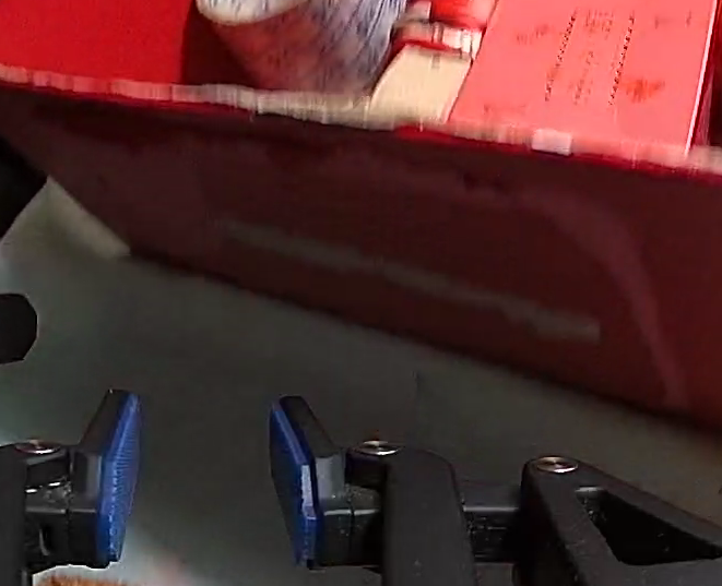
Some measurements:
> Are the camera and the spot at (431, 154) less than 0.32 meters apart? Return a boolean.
True
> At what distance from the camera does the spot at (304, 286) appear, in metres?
0.275
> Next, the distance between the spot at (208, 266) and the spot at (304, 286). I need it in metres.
0.055
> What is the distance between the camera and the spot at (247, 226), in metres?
0.246
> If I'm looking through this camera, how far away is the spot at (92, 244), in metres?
0.376
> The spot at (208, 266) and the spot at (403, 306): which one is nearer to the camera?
spot at (403, 306)
